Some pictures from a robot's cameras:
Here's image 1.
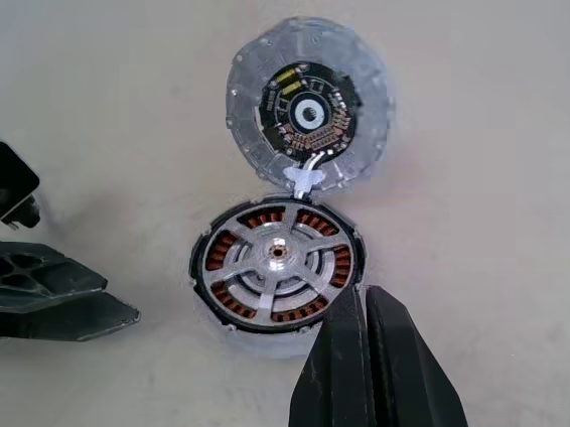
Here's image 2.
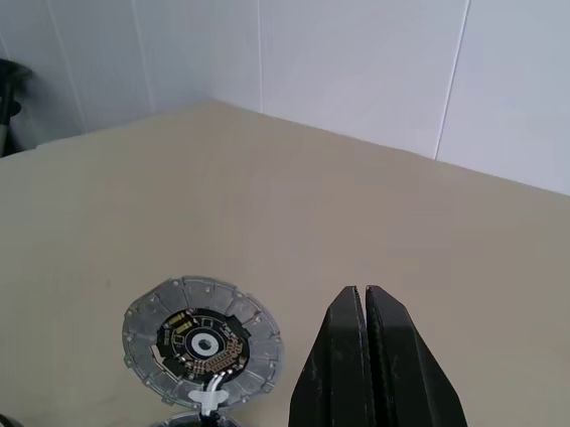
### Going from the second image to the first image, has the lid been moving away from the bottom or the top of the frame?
the bottom

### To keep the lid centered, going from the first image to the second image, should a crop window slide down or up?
down

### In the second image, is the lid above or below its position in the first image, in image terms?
below

